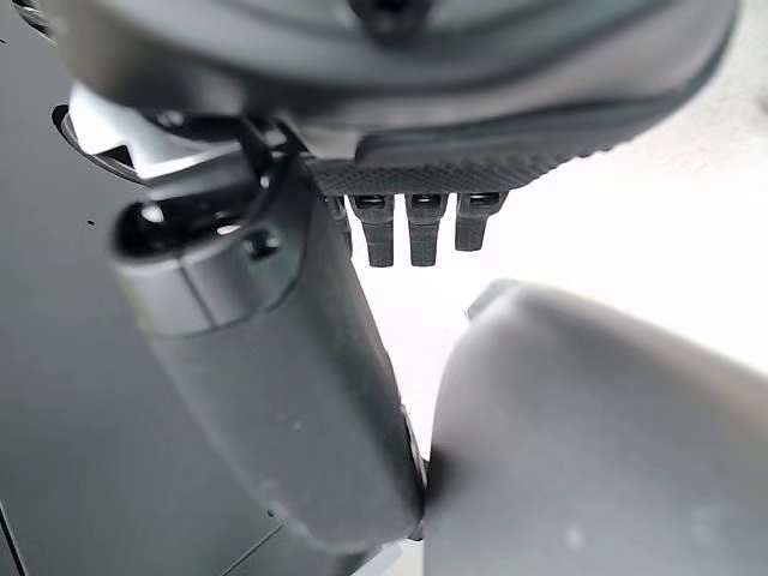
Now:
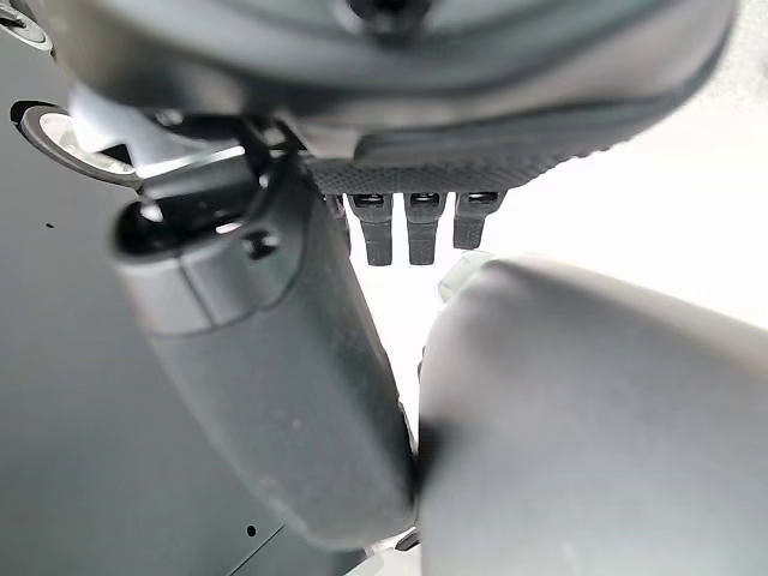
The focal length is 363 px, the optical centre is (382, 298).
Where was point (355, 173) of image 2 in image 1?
on the gripper
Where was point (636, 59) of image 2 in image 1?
on the gripper
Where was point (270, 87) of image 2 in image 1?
on the gripper
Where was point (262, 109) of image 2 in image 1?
on the gripper
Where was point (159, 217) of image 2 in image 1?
on the gripper
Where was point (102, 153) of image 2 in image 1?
on the gripper
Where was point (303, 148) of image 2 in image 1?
on the gripper
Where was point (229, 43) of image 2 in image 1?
on the gripper
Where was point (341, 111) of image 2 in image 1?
on the gripper
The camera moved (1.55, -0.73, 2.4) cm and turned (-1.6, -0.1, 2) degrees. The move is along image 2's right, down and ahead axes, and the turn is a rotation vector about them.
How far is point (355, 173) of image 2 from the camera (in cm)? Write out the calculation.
In image 1: it moves with the camera, so can't triangulate
Depth by eye ≈ 8.6 cm
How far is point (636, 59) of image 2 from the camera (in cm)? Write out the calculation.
In image 1: it moves with the camera, so can't triangulate
Depth by eye ≈ 4.3 cm
